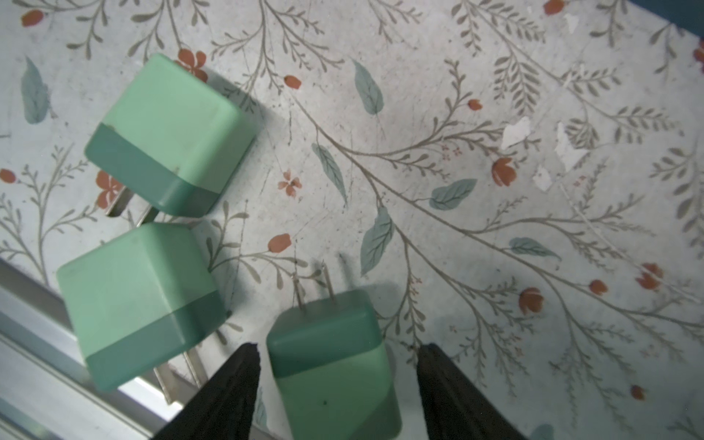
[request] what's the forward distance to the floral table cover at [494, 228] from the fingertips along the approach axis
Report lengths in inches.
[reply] 1.6in
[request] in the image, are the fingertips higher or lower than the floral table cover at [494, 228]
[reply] Lower
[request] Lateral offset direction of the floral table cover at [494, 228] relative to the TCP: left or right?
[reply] Right
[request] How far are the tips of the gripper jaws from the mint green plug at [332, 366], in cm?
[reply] 1.1cm
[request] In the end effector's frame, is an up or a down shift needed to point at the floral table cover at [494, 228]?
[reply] Up
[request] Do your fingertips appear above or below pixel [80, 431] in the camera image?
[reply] Above
